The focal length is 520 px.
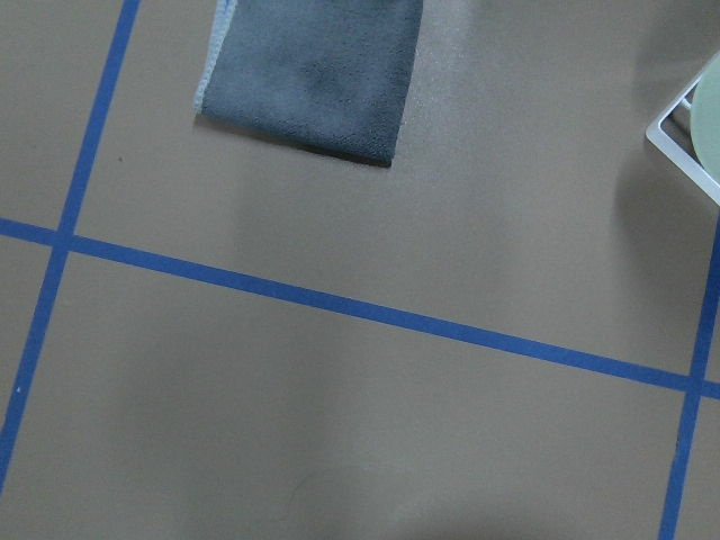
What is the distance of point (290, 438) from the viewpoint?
314 millimetres

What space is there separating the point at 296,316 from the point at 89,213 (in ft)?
0.466

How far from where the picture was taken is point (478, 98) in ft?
1.081

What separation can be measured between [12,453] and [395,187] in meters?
0.281

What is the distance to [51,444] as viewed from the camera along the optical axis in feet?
1.018

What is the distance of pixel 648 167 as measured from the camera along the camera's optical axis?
1.080 feet

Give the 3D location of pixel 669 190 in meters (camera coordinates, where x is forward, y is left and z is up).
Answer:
(0.329, -0.195, 0.049)

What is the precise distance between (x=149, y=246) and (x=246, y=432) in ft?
0.420

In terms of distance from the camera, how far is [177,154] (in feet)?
1.058

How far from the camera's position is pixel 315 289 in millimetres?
320

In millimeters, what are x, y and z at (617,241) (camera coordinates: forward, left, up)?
(326, -160, 17)

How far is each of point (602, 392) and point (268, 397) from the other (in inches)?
8.07

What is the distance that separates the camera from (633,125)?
1.085 ft

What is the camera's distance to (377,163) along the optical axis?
0.325 m

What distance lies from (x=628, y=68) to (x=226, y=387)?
32.3 cm

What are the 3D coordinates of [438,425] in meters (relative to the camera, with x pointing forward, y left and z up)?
(0.317, -0.047, -0.096)

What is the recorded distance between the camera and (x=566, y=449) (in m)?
0.318

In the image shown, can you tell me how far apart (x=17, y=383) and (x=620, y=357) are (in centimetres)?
36.8
